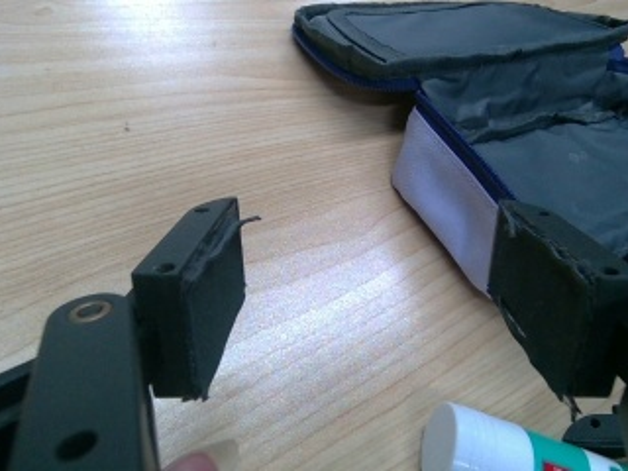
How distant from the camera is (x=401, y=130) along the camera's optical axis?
0.758 feet

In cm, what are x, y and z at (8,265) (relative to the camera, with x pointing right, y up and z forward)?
(-10.2, -1.0, 15.0)

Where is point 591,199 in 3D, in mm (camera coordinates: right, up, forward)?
(153, 20, 224)

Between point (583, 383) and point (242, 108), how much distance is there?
0.613 ft

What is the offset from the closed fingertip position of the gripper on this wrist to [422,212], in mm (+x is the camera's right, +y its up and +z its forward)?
(38, 6, 83)

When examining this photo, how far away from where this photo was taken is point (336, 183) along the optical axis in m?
0.200

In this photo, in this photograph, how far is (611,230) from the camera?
212mm

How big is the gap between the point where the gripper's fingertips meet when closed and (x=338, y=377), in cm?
7.0

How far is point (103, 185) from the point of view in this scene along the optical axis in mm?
174

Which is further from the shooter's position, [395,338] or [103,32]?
[103,32]

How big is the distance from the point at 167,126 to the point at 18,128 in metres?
0.057

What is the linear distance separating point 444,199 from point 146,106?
14.2 cm

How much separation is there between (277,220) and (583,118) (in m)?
0.220

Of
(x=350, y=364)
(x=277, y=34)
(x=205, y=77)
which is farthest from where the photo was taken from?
(x=277, y=34)

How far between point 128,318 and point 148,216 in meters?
0.106

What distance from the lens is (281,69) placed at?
238 mm

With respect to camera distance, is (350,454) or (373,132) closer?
(350,454)

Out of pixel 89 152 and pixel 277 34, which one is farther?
pixel 277 34

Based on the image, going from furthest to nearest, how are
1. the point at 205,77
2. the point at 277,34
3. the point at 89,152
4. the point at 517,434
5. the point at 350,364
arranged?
the point at 277,34 → the point at 205,77 → the point at 89,152 → the point at 350,364 → the point at 517,434

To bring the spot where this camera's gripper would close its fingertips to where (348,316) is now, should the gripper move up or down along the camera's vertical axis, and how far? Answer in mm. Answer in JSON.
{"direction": "down", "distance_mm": 36}

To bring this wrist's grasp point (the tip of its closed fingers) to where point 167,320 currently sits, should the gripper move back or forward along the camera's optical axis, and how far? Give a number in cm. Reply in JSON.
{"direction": "back", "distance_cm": 3.1}

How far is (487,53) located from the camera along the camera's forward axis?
21.8cm

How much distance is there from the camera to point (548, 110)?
0.260 metres

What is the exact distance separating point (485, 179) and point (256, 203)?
94mm

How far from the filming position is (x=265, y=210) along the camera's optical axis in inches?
7.21

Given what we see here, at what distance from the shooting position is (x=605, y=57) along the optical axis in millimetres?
260

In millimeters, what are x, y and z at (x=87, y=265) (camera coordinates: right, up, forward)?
(-79, -11, 155)
